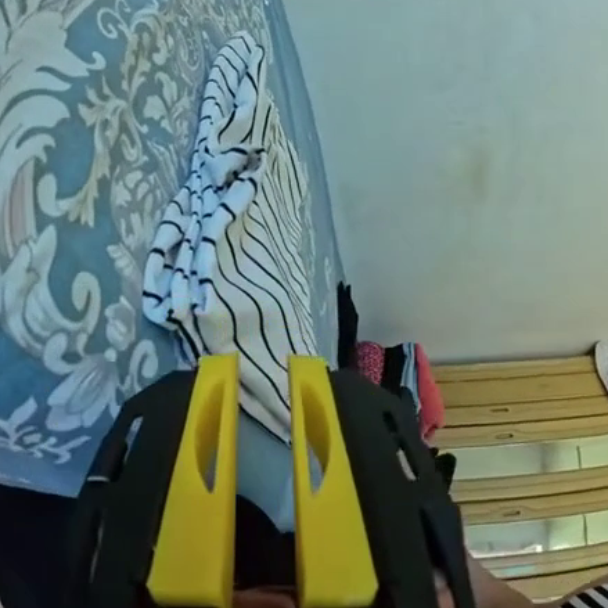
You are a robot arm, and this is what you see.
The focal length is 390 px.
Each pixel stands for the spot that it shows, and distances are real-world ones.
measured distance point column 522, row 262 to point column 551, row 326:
22.7 inches
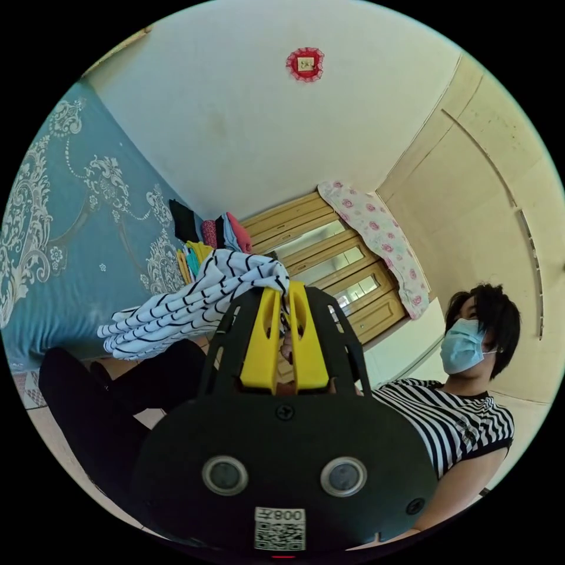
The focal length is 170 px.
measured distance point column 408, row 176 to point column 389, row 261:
61.8 inches
